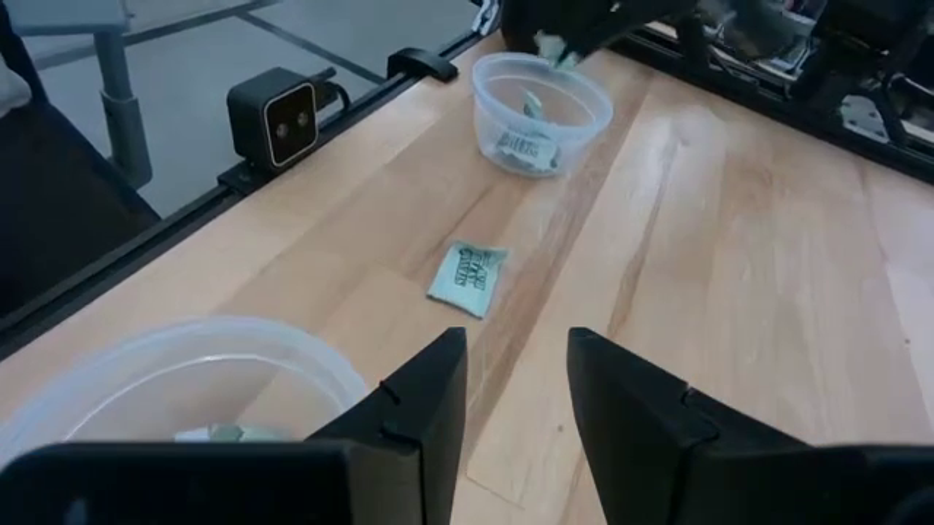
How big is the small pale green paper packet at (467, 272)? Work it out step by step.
Physical span: about 3.4 cm
Endpoints: (442, 262), (496, 285)
Span in the image = sqrt((496 - 442)^2 + (285 - 262)^2) = 59 px
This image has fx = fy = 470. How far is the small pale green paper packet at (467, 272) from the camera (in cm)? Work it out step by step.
Depth = focal length * physical span / span in the image = 470 * 3.4 / 59 = 27.1 cm
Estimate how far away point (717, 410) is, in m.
0.067
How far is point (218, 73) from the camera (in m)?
1.771
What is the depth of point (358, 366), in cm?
22.3
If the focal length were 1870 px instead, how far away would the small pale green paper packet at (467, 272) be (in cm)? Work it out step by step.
Depth = focal length * physical span / span in the image = 1870 * 3.4 / 59 = 107.8 cm
